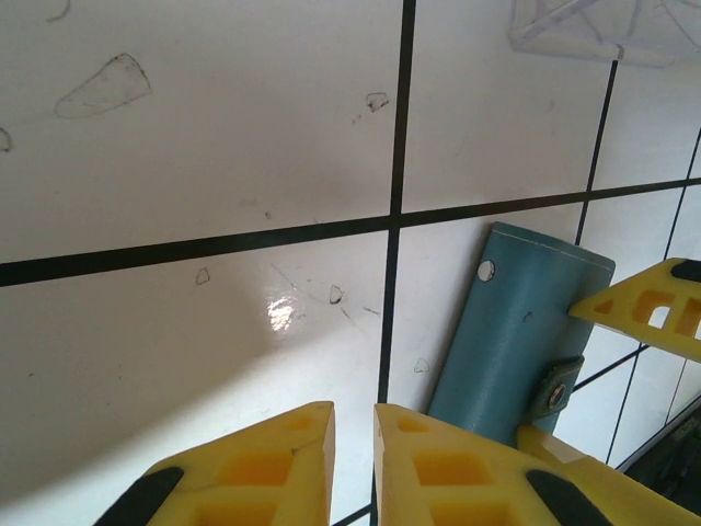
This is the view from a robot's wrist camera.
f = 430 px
Input: Point x=523, y=73 is how far from the camera? Give it in centimeters.
Output: 13 cm
Input: What distance separates point x=555, y=127 from the camera? Give it in centimeters.
Output: 15 cm
Input: Give an estimate of the distance between point x=523, y=73 and point x=558, y=250. Give it in centimeters.
Output: 5 cm
Input: Identify whichever of point x=61, y=150 and point x=370, y=33 lies farther from the camera.
Output: Point x=370, y=33
Input: I wonder if point x=348, y=98 is further away from the camera than point x=558, y=250.
Output: No
Input: Where along the depth axis is point x=329, y=146, counting from the camera? Give it in centimeters.
Output: 10 cm
Input: Kindly provide the distance between point x=370, y=33 and point x=555, y=127. Give it in centimeters.
Output: 8 cm
Input: What's the straight distance from point x=348, y=98 over to point x=329, y=146? Give it in centimeters.
Output: 1 cm
